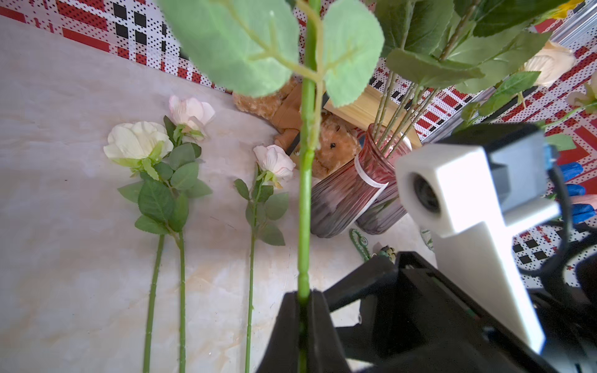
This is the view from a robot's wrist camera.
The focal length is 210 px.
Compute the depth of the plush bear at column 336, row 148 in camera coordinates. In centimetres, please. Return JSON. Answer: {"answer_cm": 47.5}
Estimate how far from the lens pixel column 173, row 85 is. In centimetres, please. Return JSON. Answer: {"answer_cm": 45.8}
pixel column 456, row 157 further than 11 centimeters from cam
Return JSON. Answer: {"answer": false}
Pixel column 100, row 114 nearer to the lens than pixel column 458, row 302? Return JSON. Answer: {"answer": false}
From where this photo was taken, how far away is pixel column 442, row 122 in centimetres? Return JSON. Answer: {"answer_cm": 80.4}
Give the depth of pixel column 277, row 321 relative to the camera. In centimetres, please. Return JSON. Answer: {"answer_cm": 7.5}
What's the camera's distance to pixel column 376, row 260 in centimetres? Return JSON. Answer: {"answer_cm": 12.8}
